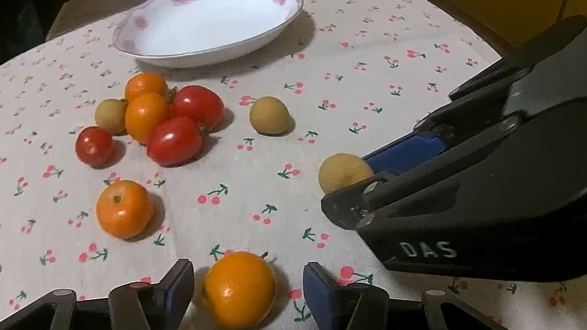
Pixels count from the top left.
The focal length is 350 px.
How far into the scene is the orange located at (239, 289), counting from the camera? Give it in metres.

0.137 metres

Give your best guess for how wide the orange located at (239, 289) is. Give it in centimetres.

3.2 centimetres

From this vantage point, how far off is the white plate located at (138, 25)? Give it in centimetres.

33.5 centimetres

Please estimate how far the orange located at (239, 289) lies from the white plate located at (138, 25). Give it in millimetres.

313 millimetres

